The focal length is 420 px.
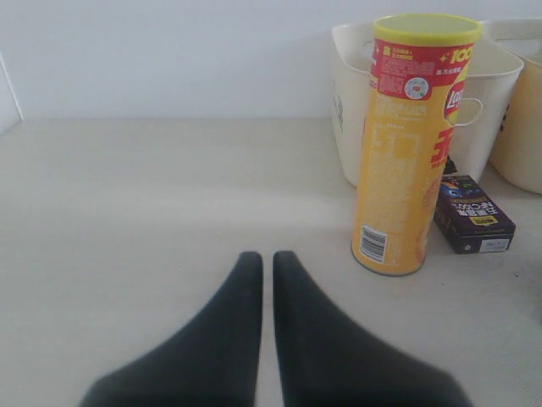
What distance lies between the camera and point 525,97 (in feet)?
1.42

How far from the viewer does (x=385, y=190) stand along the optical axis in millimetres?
327

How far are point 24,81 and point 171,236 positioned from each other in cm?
43.1

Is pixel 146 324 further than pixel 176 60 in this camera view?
No

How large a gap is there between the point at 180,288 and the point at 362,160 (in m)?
0.19

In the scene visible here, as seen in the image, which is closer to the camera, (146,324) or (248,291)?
(248,291)

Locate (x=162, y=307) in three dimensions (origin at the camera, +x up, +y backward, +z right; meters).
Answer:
(-0.101, -0.345, -0.088)

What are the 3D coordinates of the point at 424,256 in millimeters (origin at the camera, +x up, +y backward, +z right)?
(-64, -377, 140)

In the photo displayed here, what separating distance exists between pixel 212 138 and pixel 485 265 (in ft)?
1.30

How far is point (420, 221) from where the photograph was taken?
33.7cm

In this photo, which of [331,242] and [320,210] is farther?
[320,210]

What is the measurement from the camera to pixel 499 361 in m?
0.29

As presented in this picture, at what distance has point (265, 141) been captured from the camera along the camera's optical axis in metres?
0.61

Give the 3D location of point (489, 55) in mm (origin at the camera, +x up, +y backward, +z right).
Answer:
(147, -479, 251)

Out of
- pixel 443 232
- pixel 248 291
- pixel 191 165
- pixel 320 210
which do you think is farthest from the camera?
pixel 191 165

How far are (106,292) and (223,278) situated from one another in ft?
0.33

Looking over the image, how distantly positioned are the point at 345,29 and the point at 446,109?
0.34 m

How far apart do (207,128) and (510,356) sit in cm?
49.1

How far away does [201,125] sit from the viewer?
663mm

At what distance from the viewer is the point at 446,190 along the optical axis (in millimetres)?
416

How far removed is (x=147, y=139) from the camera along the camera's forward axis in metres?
0.62

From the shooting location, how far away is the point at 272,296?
108 millimetres

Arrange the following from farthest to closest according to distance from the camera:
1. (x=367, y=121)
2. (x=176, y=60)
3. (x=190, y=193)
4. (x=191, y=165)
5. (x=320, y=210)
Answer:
(x=176, y=60), (x=191, y=165), (x=190, y=193), (x=320, y=210), (x=367, y=121)
